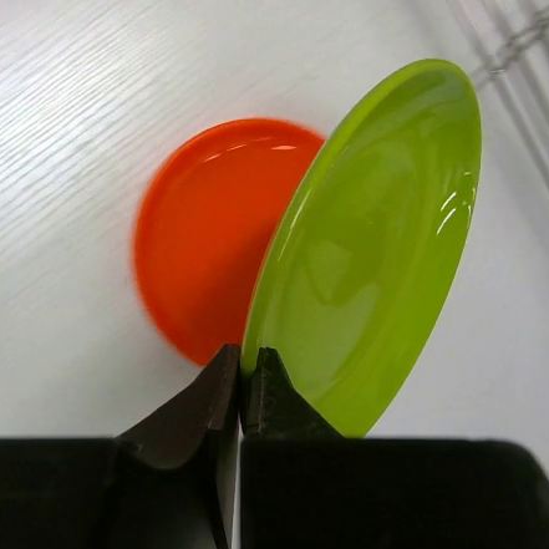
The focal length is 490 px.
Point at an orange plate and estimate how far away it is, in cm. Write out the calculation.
Position in the image: (217, 199)
Edge pixels: (165, 335), (253, 119)
Size in pixels = √((253 − 165)² + (335 − 119)²) = 233 px
Real size ≈ 13.2 cm
Distance = focal length × real size ÷ size in pixels = 490 × 13.2 ÷ 233 = 27.8 cm
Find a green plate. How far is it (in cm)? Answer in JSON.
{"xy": [364, 255], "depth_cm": 19.2}
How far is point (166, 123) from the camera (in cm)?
27.2
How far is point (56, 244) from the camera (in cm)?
26.5
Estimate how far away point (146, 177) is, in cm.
27.3
